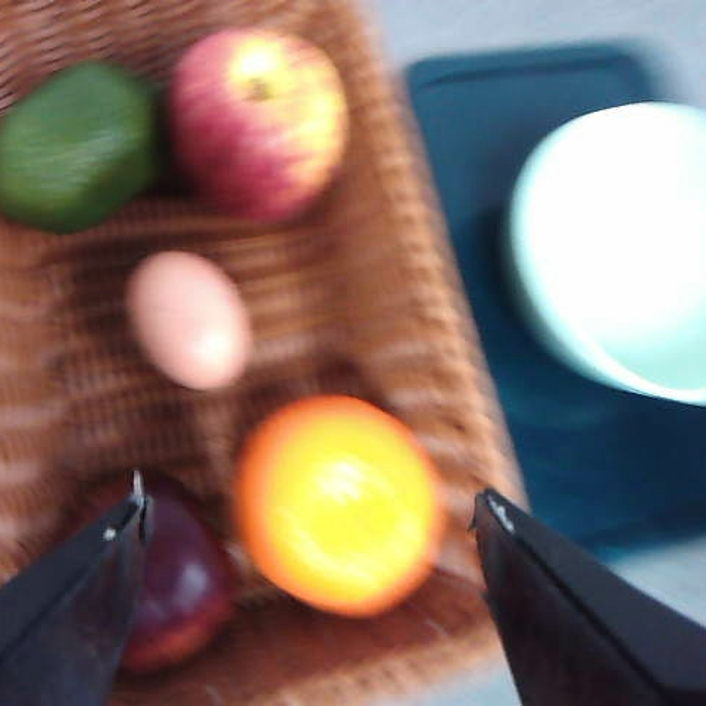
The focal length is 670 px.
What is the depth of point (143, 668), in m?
0.235
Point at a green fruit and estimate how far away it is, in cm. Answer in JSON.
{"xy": [72, 150], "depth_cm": 25.8}
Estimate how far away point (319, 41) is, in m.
0.302
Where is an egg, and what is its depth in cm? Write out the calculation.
Location: (190, 322)
Endpoints: (160, 254), (221, 386)
Apparent size = √((221 − 160)² + (386 − 254)²) = 145 px
Real size ≈ 6.0 cm
Depth = focal length × real size ÷ apparent size = 670 × 6.0 ÷ 145 = 27.7 cm
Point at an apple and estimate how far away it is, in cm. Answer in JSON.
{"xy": [259, 118], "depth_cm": 25.6}
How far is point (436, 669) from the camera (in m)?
0.241
